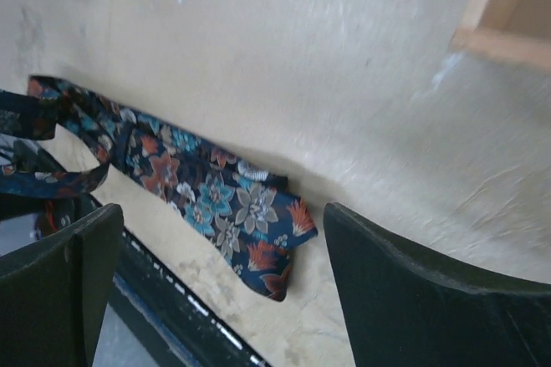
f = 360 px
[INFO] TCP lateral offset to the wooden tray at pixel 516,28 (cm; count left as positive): -11.3
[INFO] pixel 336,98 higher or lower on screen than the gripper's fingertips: higher
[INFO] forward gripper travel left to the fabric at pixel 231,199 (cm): 4.9
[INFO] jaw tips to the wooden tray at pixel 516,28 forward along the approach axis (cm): 4.8
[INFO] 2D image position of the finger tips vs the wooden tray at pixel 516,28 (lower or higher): lower
